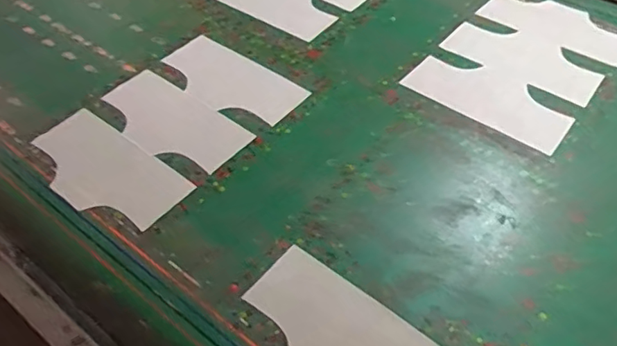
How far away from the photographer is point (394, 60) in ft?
3.480

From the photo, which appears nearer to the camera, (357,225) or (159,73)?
(357,225)

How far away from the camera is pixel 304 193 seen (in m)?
0.865

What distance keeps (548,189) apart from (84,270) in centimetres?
73.4

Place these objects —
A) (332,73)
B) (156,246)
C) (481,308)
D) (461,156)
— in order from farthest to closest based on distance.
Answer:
(332,73), (461,156), (156,246), (481,308)

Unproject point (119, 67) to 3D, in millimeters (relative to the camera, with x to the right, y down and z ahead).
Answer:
(-384, -215, 1080)

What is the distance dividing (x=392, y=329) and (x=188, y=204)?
373 mm

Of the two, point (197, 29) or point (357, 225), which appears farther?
point (197, 29)

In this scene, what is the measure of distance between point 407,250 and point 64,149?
0.616m

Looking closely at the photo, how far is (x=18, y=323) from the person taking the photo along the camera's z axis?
1810mm

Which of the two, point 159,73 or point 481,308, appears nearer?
point 481,308

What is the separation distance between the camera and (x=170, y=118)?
0.976 meters

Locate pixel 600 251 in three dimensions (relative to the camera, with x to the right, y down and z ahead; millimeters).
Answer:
(431, 116, 785)

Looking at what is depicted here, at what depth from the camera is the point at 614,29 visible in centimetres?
112.0

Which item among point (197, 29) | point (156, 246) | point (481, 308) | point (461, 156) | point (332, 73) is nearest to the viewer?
point (481, 308)

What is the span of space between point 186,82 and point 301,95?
24.0 cm

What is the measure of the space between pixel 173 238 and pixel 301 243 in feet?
0.649

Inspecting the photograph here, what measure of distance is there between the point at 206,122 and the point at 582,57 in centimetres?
75.5

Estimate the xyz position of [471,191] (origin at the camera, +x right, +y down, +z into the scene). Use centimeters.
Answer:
(26.4, 3.0, 86.4)

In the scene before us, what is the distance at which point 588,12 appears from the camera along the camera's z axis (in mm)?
1161

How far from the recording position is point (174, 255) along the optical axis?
0.797 m

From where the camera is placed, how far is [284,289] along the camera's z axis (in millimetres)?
752

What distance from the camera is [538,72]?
103.6 cm
